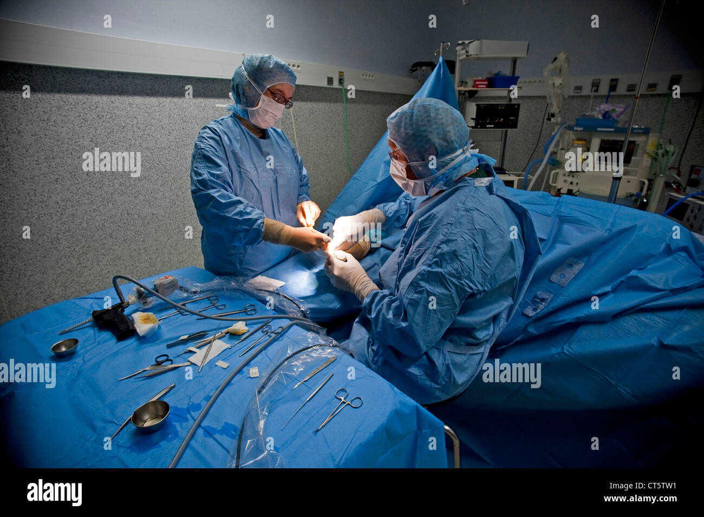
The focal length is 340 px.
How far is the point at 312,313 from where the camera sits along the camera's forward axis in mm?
1395

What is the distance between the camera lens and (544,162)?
7.63 ft

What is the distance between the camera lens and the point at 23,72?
139 cm

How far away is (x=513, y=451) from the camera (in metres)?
1.28

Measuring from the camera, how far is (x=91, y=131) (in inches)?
63.6

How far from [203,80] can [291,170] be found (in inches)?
34.4

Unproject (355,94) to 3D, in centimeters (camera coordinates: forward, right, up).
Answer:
(302, 3, 145)

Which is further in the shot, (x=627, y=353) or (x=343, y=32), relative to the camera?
(x=343, y=32)

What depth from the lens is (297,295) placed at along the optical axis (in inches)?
55.7

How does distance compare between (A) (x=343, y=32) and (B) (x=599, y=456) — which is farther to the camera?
(A) (x=343, y=32)

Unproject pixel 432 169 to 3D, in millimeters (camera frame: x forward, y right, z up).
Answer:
(1088, 259, 286)

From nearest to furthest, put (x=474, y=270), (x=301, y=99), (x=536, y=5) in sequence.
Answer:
1. (x=474, y=270)
2. (x=301, y=99)
3. (x=536, y=5)

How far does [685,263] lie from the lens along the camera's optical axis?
120 centimetres

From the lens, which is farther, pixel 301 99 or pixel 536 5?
pixel 536 5

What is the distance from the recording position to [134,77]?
1.71 meters

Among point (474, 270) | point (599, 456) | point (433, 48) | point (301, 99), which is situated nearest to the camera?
point (474, 270)

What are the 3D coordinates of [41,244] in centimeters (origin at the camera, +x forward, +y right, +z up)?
(157, -143, 6)

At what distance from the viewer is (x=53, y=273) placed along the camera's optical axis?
1630 mm

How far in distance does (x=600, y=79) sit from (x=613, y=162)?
1.40m

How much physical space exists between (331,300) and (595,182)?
1790mm

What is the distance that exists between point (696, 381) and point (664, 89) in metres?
2.68

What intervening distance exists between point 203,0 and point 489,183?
1.90 meters

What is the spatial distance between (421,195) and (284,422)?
850mm
